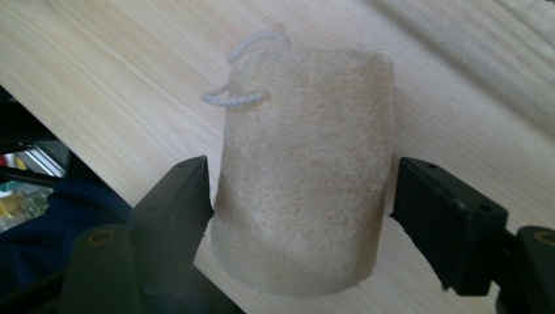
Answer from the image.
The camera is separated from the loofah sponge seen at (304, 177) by 6.8 centimeters.
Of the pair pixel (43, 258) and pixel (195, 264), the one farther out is pixel (43, 258).
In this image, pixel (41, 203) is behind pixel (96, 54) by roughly 102.0 centimeters.
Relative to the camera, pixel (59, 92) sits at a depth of 19.7 centimeters.
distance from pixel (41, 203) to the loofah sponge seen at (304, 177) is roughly 152.7 centimeters
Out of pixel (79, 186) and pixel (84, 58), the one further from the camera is pixel (79, 186).
